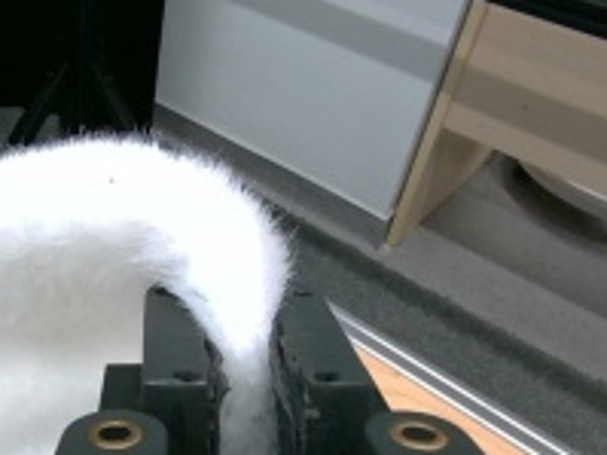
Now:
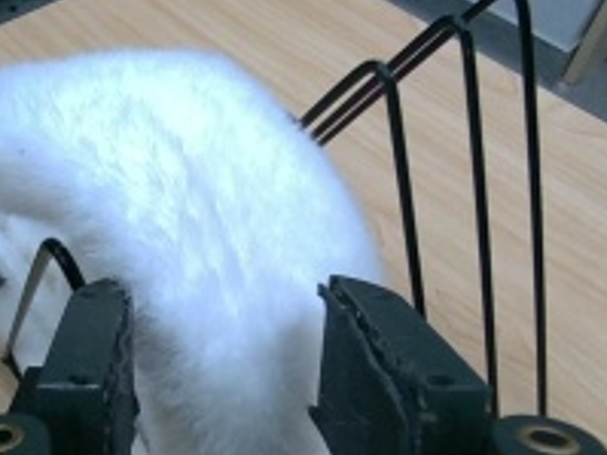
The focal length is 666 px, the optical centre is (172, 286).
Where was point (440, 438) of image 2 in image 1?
on the gripper
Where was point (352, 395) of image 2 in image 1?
on the gripper
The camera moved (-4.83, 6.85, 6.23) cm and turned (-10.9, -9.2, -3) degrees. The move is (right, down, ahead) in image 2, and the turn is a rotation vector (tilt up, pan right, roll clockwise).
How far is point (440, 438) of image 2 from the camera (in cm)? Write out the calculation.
Same point in image 1: it moves with the camera, so can't triangulate
Estimated depth ≈ 7.2 cm
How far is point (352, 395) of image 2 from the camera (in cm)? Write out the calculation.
Same point in image 1: it moves with the camera, so can't triangulate
Estimated depth ≈ 9.2 cm
